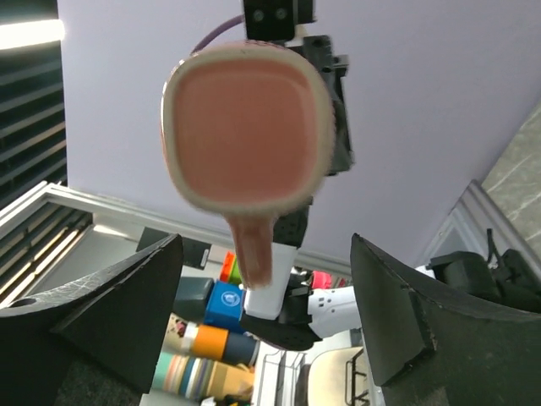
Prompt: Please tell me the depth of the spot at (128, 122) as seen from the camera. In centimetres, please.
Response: 69.2

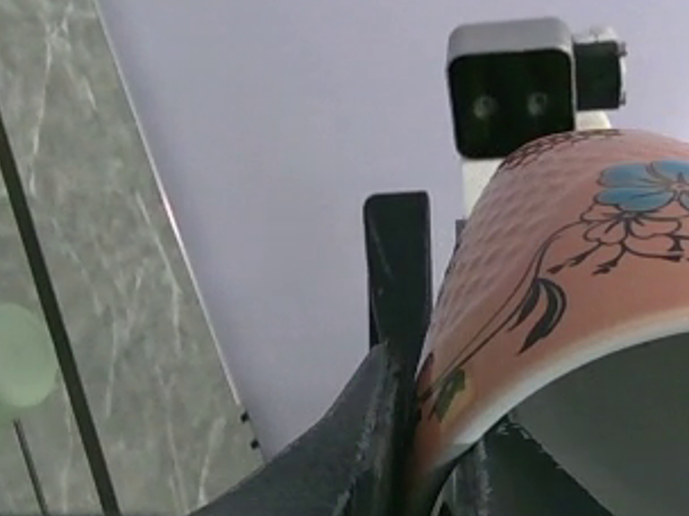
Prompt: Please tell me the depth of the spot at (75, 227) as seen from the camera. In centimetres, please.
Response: 74.9

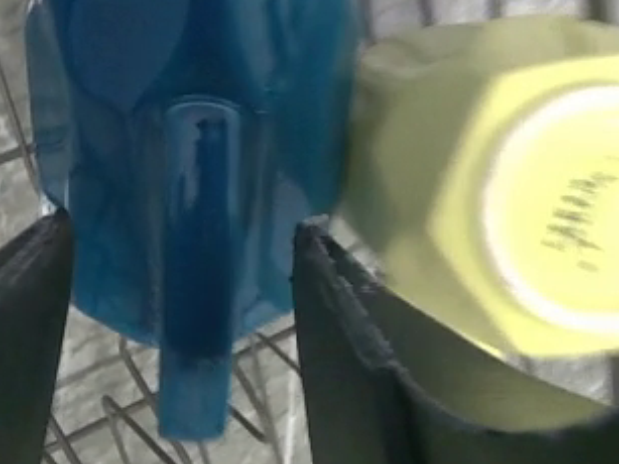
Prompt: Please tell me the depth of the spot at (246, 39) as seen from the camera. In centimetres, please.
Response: 14.7

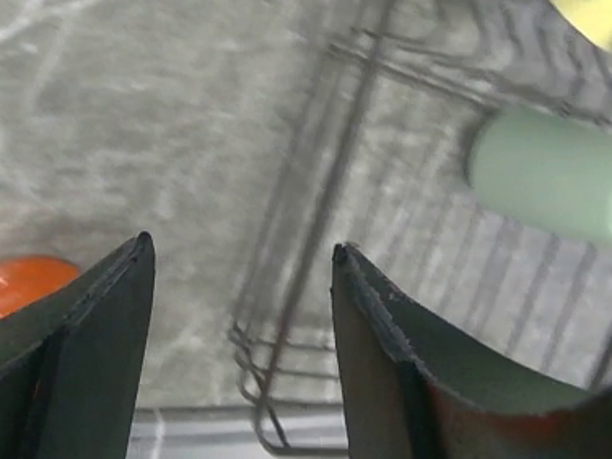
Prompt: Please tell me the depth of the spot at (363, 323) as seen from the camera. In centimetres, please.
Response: 10.4

